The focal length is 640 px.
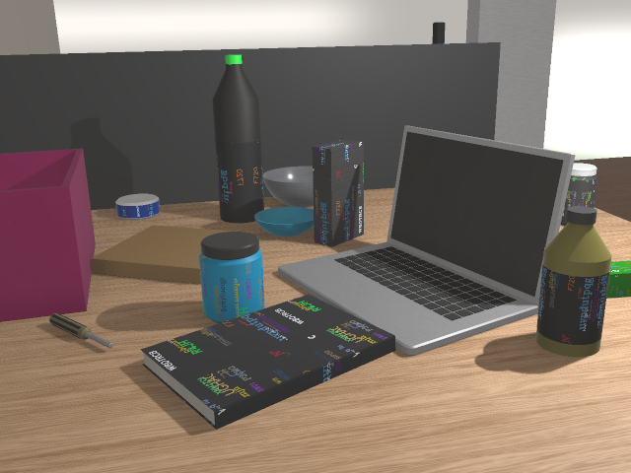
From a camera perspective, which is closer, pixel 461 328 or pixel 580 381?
pixel 580 381

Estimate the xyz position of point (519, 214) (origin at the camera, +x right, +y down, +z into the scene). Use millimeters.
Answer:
(266, -29, 840)

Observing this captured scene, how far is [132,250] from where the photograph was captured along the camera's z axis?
101.3 centimetres

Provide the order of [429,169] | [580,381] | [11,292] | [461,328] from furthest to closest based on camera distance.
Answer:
[429,169] > [11,292] > [461,328] > [580,381]

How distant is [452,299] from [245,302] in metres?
0.269

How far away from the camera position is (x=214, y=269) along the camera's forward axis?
78.3 cm

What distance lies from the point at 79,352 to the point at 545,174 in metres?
0.603

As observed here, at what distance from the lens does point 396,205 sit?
3.449 feet

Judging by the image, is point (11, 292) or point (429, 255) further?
point (429, 255)

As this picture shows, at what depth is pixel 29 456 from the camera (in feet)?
1.842

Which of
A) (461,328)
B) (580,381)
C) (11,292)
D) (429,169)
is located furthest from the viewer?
(429,169)

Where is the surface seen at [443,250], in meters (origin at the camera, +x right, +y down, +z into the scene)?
(0.191, 0.021, 0.961)

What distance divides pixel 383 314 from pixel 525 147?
286 millimetres

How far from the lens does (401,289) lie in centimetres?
87.4

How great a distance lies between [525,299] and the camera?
2.732ft

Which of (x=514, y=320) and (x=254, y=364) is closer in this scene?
(x=254, y=364)

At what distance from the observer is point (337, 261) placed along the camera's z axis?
0.986 m

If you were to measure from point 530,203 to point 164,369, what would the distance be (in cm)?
49.5

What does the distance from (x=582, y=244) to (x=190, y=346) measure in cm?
43.8

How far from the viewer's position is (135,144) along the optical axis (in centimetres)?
150.5

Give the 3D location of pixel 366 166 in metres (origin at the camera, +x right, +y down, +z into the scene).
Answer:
(0.130, -0.180, 1.645)

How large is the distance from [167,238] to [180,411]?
1.601 feet

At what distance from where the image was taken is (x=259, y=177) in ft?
4.062
